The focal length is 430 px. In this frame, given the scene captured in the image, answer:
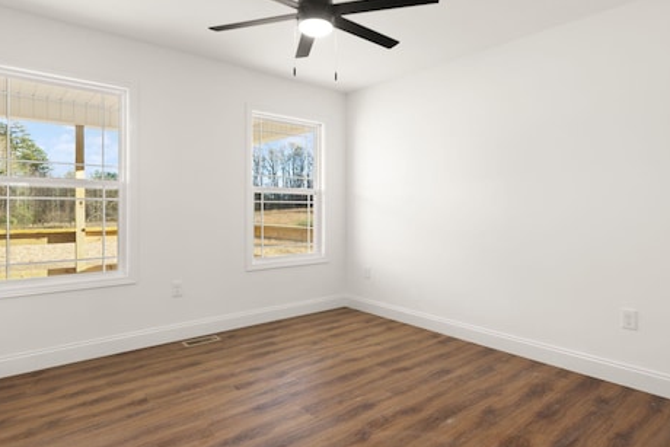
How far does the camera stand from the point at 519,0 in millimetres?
2811

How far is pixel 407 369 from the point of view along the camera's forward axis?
3195mm

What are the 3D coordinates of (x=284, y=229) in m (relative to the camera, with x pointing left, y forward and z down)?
(0.55, 4.78, 0.06)

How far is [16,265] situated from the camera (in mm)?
3301

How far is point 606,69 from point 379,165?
7.72 ft

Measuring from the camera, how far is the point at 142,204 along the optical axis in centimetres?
373

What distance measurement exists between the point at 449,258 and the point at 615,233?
1432 mm

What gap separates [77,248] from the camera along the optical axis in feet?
11.8

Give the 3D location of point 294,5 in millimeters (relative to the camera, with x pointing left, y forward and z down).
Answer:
(214, 2328, -1192)

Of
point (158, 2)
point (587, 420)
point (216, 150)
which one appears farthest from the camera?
point (216, 150)

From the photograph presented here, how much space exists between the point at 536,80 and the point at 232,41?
2.51 m

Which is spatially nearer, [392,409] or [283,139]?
[392,409]

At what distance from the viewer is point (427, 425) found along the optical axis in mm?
2375

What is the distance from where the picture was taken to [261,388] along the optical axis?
9.52 ft

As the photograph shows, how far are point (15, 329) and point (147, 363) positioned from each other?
921mm

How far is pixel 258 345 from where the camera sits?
3.74 meters

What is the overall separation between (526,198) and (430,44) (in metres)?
1.52

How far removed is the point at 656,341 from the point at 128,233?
399 cm

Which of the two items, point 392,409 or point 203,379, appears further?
point 203,379

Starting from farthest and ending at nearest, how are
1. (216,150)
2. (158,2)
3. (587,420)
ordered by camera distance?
(216,150) > (158,2) > (587,420)

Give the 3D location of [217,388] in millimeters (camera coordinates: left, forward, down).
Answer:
(771, 2918, 1090)

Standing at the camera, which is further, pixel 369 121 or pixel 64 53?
pixel 369 121

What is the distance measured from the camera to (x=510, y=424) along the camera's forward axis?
2.37m
